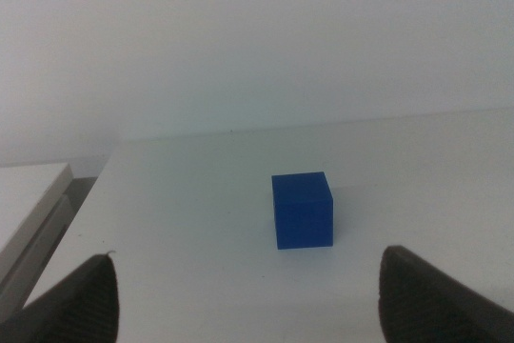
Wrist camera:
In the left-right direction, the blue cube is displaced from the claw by 5.6 centimeters right.
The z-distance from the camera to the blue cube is 38.4 centimeters.
